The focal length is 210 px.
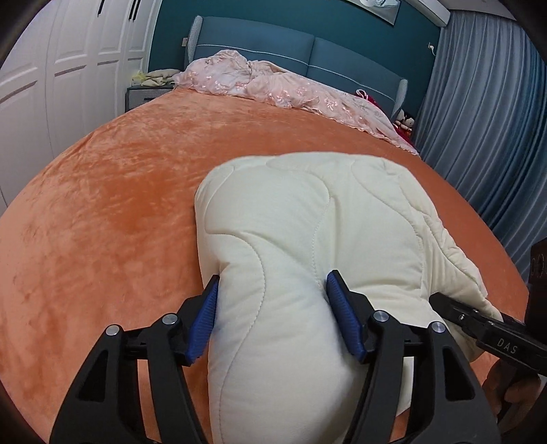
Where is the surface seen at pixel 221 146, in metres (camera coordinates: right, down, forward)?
(-0.116, -0.172, 0.443)

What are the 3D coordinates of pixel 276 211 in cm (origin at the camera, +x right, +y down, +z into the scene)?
(0.2, -0.8, 14.7)

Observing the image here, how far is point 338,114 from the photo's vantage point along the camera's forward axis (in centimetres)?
114.5

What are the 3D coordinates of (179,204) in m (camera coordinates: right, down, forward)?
(-0.127, -0.024, 0.266)

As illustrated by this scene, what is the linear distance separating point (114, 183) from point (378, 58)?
2.110 meters

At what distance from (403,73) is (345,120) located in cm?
115.8

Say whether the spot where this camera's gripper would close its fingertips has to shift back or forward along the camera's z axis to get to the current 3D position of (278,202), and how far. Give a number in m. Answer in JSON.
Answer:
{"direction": "forward", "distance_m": 0.024}

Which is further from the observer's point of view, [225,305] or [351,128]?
[351,128]

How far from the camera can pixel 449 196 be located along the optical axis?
29.25 inches

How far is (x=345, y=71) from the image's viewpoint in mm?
1304

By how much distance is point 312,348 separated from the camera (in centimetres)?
7.7

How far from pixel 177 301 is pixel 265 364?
0.127 m

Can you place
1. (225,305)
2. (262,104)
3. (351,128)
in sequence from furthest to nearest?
(351,128) > (262,104) > (225,305)

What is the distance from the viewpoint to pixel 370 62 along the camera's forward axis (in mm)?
1286

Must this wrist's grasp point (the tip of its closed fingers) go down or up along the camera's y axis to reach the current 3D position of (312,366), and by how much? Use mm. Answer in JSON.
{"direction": "down", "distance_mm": 24}

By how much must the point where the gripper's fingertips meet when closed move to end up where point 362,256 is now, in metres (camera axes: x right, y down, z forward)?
(0.066, -0.010, 0.013)

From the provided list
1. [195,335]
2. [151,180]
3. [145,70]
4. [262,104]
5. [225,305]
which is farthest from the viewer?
[145,70]

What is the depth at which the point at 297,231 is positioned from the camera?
5.46 inches

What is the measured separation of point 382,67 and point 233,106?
1528 millimetres

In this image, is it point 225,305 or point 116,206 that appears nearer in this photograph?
point 225,305

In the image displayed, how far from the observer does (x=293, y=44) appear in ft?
3.860

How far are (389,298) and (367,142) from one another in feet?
3.165

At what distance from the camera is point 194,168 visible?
343 mm

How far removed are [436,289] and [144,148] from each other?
20.37 inches

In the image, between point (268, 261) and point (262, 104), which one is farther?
point (262, 104)

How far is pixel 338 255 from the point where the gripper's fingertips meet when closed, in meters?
0.049

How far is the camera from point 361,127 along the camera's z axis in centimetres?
117.3
